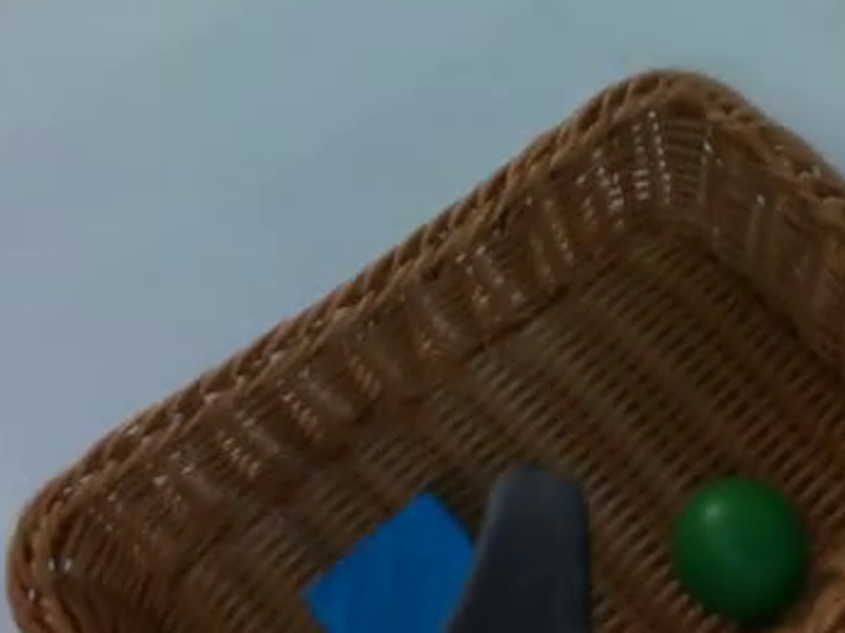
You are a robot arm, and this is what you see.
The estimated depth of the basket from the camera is 49.0 cm.
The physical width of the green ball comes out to 4.4 cm.
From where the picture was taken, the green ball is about 46.3 cm away.
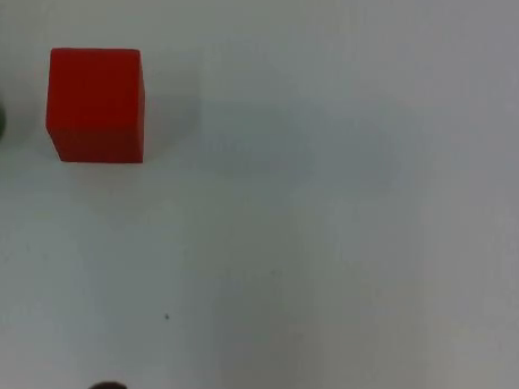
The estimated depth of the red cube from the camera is 35.7 cm.
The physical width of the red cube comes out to 5.1 cm.
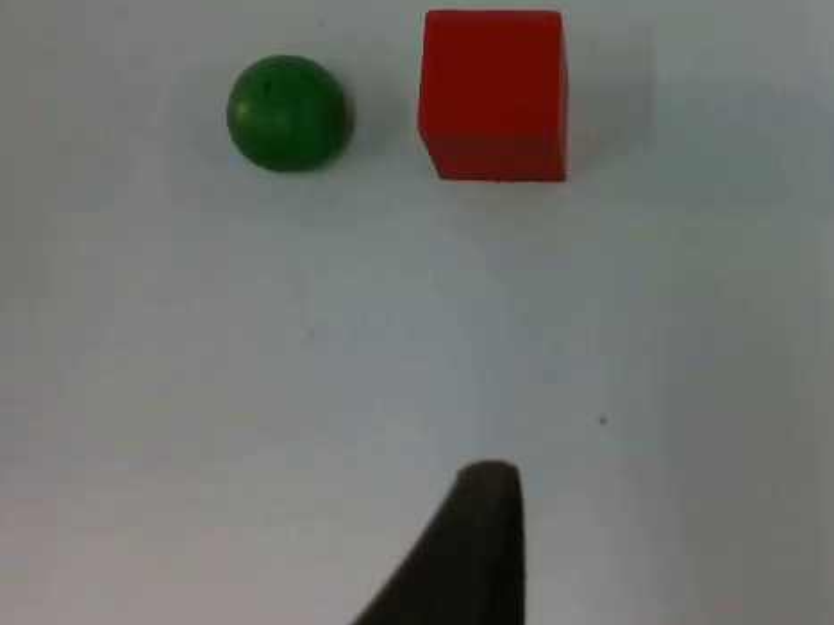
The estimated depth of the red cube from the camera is 36.8 cm.
